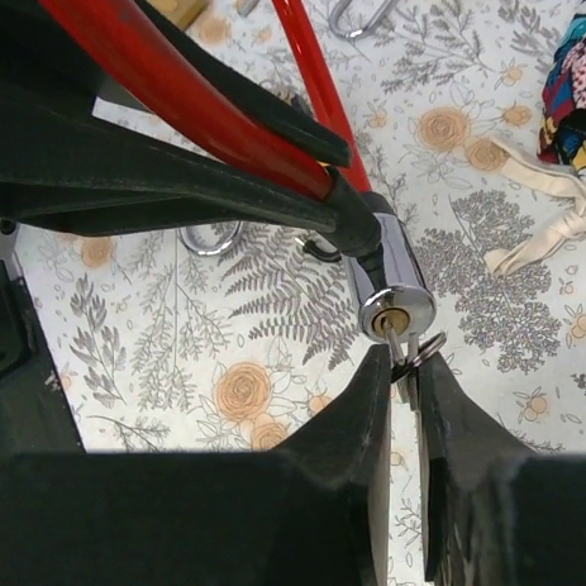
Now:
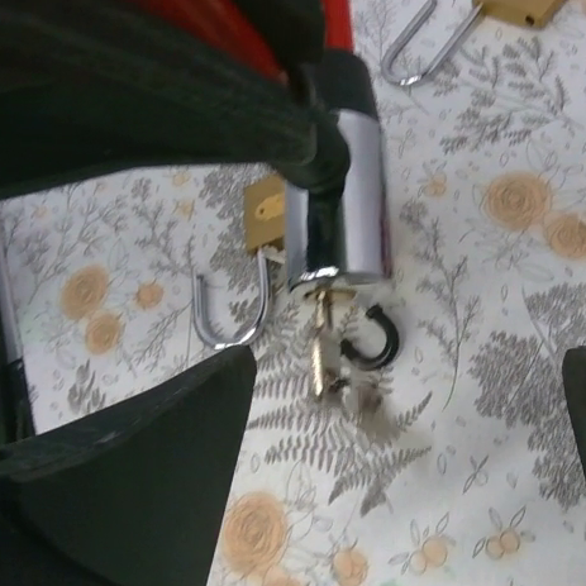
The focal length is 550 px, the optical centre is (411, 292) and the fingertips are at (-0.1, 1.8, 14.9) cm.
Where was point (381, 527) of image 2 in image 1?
[345, 377]
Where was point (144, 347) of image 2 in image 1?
[136, 259]
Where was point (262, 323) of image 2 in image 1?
[239, 234]
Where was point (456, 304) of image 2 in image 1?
[397, 209]
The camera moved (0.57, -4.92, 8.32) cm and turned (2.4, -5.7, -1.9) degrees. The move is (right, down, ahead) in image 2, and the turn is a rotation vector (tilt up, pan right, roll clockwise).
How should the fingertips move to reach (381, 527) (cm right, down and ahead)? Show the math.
In image 1: (345, 377)
Lens distortion: small
With the camera's turn undone = (345, 377) rotated by (-2.4, 5.7, 1.9) degrees = (397, 399)
Parallax in y = 399 - 527 = -128 px
Pixels from centre = 399 - 292 = 107 px
Depth = (focal length × move down - pixels from centre × move ahead) / parallax = (550 × (-4.92) - 107 × 8.32) / (-128) = (-2706 - 890.24) / (-128) = -3596.24 / (-128) = 28.1 cm
Right of the camera = (x - centre x) × depth / focal length = (381 - 411) × 28.1 / 550 = -1.5 cm
Down from the camera = (y - centre y) × depth / focal length = (527 - 292) × 28.1 / 550 = 12.0 cm
From the fingertips = (right, down, depth) - fingertips = (-1.5, 12.0, 28.1) - (-0.1, 1.8, 14.9) = (-1.4, 10.2, 13.2) cm
If I closed now, would that point be between the fingertips? no
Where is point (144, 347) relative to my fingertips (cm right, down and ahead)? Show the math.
In image 1: (136, 259)
Lens distortion: small
With the camera's turn undone = (136, 259) rotated by (-2.4, 5.7, 1.9) degrees = (203, 275)
Parallax in y = 275 - 347 = -72 px
Pixels from centre = 275 - 292 = -17 px
Depth = (focal length × move down - pixels from centre × move ahead) / parallax = (550 × (-4.92) - (-17) × 8.32) / (-72) = (-2706 - (-141.44)) / (-72) = -2564.56 / (-72) = 35.6 cm
Right of the camera ≈ -17.5 cm
Down from the camera ≈ 3.6 cm
From the fingertips = (right, down, depth) - fingertips = (-17.5, 3.6, 35.6) - (-0.1, 1.8, 14.9) = (-17.4, 1.8, 20.7) cm
If I closed now, would that point be between the fingertips? no
